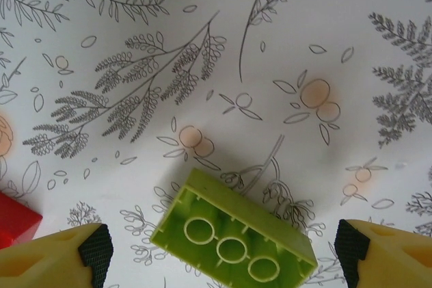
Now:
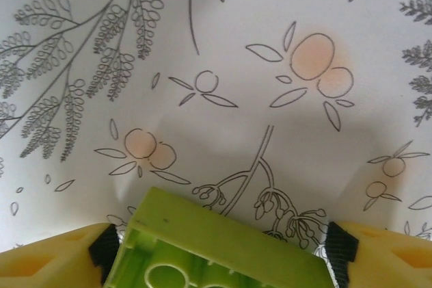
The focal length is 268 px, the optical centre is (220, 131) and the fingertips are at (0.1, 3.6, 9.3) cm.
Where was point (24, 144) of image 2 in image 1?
[107, 127]
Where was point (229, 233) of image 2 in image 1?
[245, 207]
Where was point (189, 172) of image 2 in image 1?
[221, 161]
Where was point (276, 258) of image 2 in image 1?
[276, 228]
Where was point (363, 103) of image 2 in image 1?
[346, 128]
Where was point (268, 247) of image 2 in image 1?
[271, 221]
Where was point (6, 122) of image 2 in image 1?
[99, 109]
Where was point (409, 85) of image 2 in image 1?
[376, 120]
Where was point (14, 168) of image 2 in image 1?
[94, 143]
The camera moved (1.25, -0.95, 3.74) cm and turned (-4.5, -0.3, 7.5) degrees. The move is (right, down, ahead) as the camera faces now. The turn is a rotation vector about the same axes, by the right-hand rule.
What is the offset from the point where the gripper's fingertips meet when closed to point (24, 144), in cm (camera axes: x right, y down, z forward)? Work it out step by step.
In image 1: (107, 127)
Lens distortion: small
Corrected for the turn = (107, 127) rotated by (4.5, 0.3, -7.5) degrees = (107, 121)
Parallax in x = 107 − 24 = 83 px
Pixels from centre = 107 − 220 = -113 px
Depth = (focal length × move right − pixels from centre × move ahead) ÷ parallax = (268 × 1.25 − (-113) × 3.74) ÷ 83 = (335 − (-422.62)) ÷ 83 = 757.62 ÷ 83 = 9.1 cm
Right of the camera = (x − centre x) × depth ÷ focal length = (24 − 220) × 9.1 ÷ 268 = -6.7 cm
Down from the camera = (y − centre y) × depth ÷ focal length = (144 − 131) × 9.1 ÷ 268 = 0.4 cm
Offset = (right, down, depth) − fingertips = (-6.7, 0.4, 9.1) − (0.1, 3.6, 9.3) = (-6.8, -3.2, -0.2) cm
Would closing now pinch that exact spot? no
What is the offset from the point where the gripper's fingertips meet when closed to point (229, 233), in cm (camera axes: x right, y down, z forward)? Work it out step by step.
In image 1: (245, 207)
Lens distortion: small
Corrected for the turn = (245, 207) rotated by (4.5, 0.3, -7.5) degrees = (254, 181)
Parallax in y = 181 − 233 = -52 px
Pixels from centre = 181 − 131 = 50 px
Depth = (focal length × move down − pixels from centre × move ahead) ÷ parallax = (268 × (-0.95) − 50 × 3.74) ÷ (-52) = (-254.6 − 187) ÷ (-52) = -441.6 ÷ (-52) = 8.5 cm
Right of the camera = (x − centre x) × depth ÷ focal length = (229 − 220) × 8.5 ÷ 268 = 0.3 cm
Down from the camera = (y − centre y) × depth ÷ focal length = (233 − 131) × 8.5 ÷ 268 = 3.2 cm
Offset = (right, down, depth) − fingertips = (0.3, 3.2, 8.5) − (0.1, 3.6, 9.3) = (0.2, -0.4, -0.8) cm
Would closing now pinch that exact spot? yes
